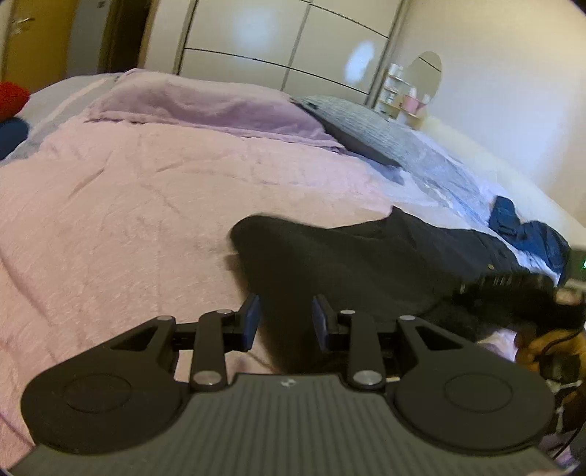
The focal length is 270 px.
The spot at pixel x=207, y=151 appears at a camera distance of 0.55 m.
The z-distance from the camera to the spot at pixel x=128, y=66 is 2.04 m.
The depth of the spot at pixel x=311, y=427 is 0.05 m.
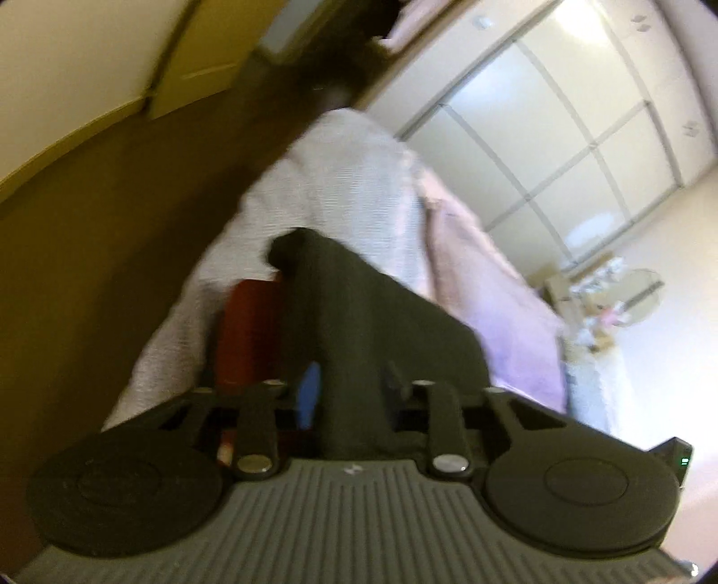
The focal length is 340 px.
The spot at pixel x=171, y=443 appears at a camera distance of 0.06 m.
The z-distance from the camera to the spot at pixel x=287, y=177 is 0.54 m.
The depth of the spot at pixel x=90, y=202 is 0.82 m.
